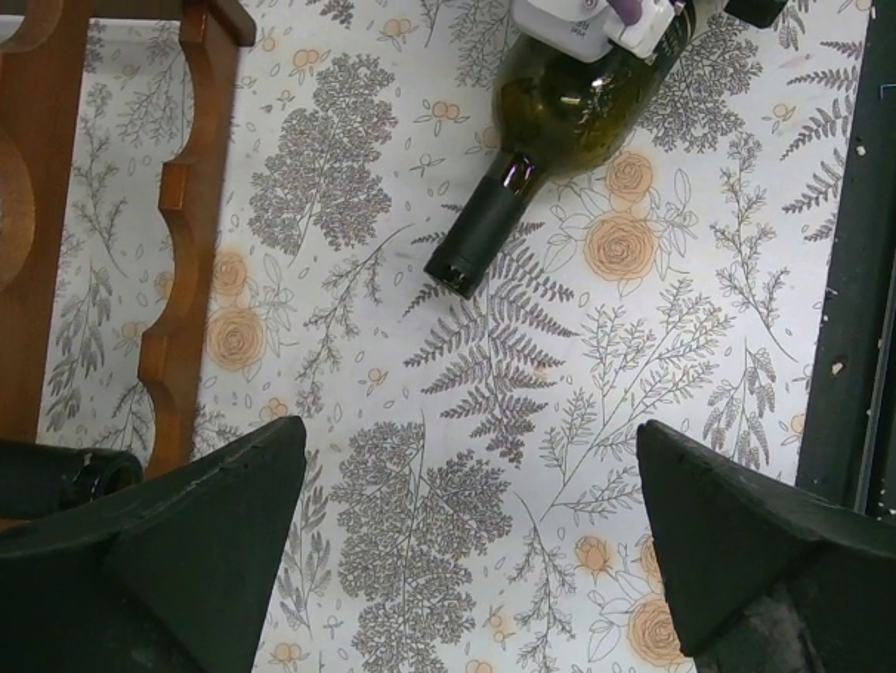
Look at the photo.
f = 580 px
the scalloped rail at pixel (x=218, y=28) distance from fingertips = 12.7 inches.
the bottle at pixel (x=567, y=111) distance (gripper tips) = 7.1 inches.
